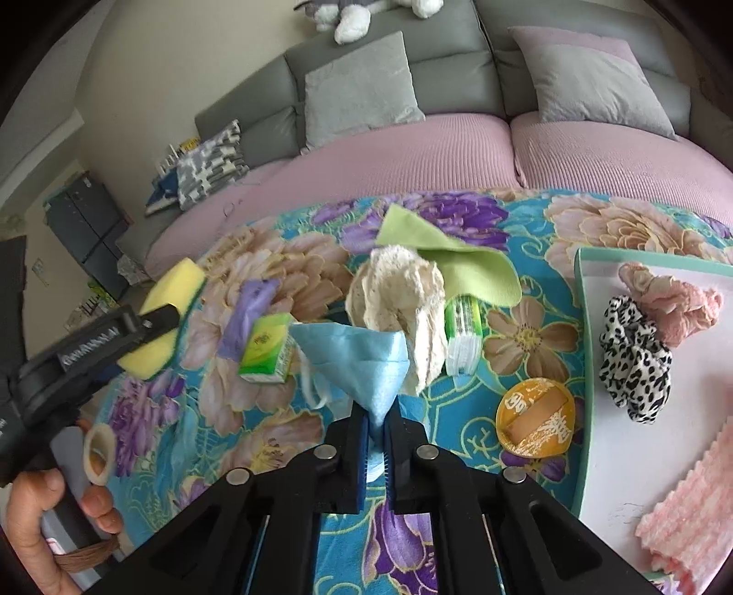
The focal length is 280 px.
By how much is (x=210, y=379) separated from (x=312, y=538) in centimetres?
28.9

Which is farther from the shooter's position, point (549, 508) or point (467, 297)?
point (467, 297)

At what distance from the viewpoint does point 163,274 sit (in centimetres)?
99.5

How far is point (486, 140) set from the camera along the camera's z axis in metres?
0.450

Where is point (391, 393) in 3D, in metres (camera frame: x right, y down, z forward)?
(0.007, 0.027, 0.104)

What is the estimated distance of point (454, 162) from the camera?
40.5 centimetres

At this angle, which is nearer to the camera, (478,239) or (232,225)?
(478,239)

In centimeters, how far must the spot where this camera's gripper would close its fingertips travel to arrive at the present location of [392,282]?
7.4

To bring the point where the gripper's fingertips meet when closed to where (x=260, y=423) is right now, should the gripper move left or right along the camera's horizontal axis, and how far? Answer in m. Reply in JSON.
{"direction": "left", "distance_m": 0.098}

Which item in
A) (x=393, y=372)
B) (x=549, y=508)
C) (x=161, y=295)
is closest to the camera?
(x=549, y=508)

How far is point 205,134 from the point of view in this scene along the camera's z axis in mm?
1142

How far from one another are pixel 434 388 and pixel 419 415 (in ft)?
0.071

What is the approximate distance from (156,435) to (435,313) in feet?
1.151

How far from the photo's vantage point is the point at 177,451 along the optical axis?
0.232 meters

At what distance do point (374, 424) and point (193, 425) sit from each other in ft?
0.832

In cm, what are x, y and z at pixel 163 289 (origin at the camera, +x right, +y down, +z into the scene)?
(-15.6, -2.5, 16.8)

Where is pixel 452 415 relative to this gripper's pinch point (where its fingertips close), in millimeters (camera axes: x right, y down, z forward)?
(52, 24, 44)

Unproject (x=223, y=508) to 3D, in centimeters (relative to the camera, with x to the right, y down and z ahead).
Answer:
(-3.7, 4.6, 5.2)

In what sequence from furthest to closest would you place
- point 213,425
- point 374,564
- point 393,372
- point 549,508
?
point 213,425, point 374,564, point 393,372, point 549,508

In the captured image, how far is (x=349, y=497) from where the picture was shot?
0.066m

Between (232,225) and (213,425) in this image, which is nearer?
(213,425)

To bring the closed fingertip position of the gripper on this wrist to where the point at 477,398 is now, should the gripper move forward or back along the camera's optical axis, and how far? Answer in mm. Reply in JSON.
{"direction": "forward", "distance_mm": 44}

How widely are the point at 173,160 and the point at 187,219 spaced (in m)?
1.043

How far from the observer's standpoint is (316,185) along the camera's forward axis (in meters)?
0.526

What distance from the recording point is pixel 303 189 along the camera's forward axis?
53.8cm

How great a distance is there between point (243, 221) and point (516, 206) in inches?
22.26

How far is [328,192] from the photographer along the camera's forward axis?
1.569ft
